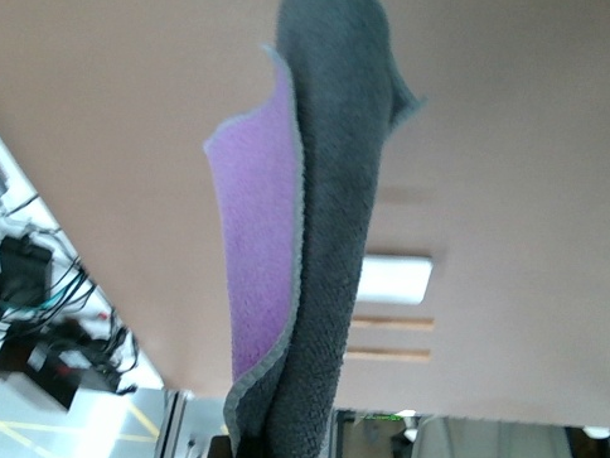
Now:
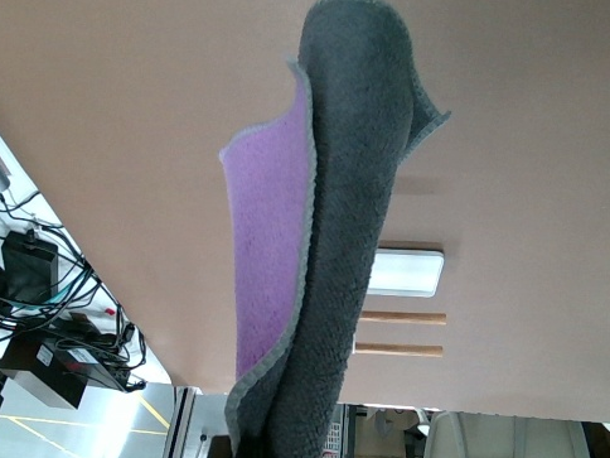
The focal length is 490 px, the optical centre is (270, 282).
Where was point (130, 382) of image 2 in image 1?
[121, 387]
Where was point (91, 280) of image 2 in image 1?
[85, 284]
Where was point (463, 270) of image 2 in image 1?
[451, 276]
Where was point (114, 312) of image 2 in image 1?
[107, 316]
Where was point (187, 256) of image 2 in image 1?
[181, 261]
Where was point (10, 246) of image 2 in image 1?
[5, 250]
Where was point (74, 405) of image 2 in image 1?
[66, 408]
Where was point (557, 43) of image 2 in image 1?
[538, 63]
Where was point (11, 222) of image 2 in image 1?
[7, 227]
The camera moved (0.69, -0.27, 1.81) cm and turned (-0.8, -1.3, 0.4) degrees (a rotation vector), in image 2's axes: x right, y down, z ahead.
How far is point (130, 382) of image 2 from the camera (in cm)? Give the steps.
In image 1: (121, 387)
Lens distortion: small
Corrected for the turn = (121, 387) rotated by (0.8, 1.3, -0.4) degrees = (134, 380)
Disparity in x = 134 - 130 = 4 px, too small to triangulate
Depth ≈ 120.0 cm
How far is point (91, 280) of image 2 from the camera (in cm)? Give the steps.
In image 1: (85, 284)
Lens distortion: small
Corrected for the turn = (85, 284) rotated by (0.8, 1.3, -0.4) degrees = (98, 278)
Disparity in x = 98 - 91 = 7 px, too small to triangulate
Depth ≈ 87.3 cm
